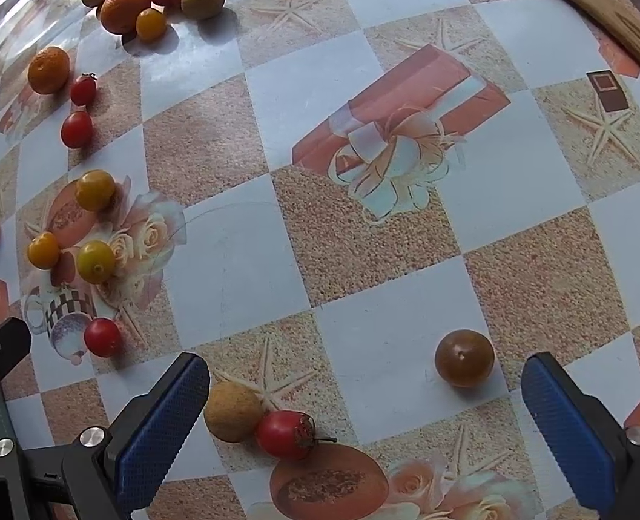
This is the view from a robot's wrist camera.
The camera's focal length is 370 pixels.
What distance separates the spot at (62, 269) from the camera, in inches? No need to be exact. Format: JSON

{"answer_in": 7}

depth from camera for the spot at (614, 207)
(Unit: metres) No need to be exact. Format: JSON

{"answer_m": 0.13}

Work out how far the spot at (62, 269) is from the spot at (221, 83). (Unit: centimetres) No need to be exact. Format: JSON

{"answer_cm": 14}

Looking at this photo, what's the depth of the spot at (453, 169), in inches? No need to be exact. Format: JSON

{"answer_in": 6}

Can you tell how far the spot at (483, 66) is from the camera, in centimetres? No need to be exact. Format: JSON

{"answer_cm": 15}

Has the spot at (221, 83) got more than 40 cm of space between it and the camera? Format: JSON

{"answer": false}

